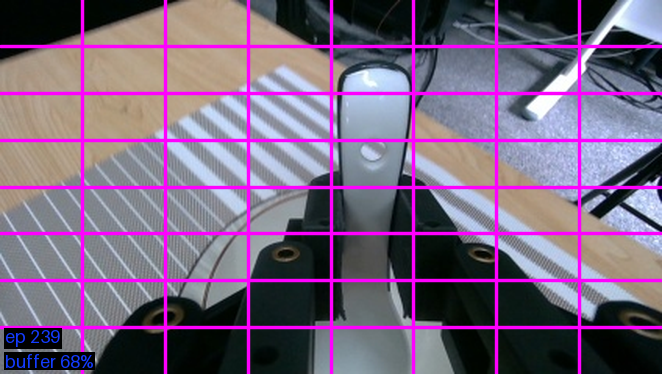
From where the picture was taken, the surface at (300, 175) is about 0.275 m away.
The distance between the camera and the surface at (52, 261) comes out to 0.220 m.
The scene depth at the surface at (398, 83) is 0.082 m.
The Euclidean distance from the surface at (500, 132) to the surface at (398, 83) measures 1.315 m.
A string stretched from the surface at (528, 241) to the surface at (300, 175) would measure 0.181 m.
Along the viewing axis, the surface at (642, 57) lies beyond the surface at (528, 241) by 1.221 m.
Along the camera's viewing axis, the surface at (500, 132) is 1.238 m out.
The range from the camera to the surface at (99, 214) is 0.242 m.
